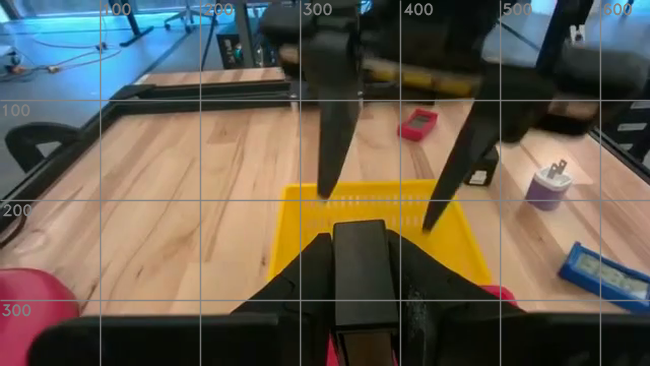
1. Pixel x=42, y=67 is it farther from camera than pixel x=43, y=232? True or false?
true
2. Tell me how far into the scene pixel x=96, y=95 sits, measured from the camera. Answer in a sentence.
It's 271.2 cm away.
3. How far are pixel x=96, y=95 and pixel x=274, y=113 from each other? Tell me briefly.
Just about 290.7 cm.
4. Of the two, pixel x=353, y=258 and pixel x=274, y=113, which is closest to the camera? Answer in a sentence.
Pixel x=353, y=258 is closer.
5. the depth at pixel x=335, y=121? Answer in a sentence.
I'd estimate 17.0 cm.
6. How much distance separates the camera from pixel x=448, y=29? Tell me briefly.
Close to 16.2 cm.
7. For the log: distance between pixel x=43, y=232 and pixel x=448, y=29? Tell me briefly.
Close to 43.9 cm.
